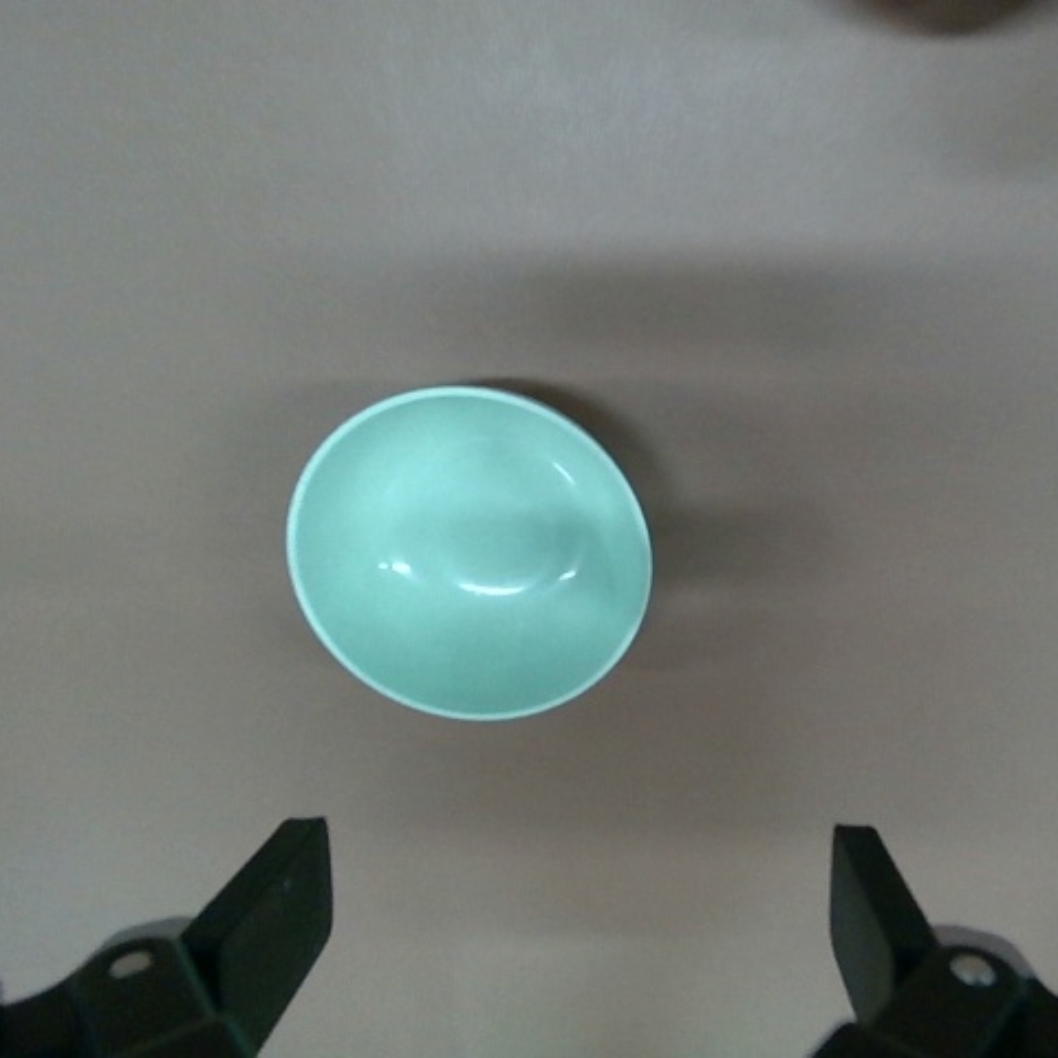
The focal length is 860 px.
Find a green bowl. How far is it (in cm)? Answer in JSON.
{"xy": [470, 556], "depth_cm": 36.5}
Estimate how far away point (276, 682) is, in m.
0.399
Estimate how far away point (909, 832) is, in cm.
42.8
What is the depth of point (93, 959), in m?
0.104
